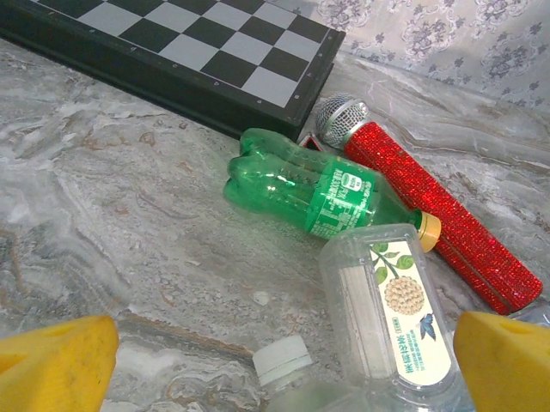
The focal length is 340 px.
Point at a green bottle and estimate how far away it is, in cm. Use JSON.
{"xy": [321, 192], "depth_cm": 22.6}
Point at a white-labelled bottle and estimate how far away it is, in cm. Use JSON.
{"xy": [284, 364], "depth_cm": 17.5}
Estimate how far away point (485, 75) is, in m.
0.467
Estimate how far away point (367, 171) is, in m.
0.238
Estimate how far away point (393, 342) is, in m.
0.175
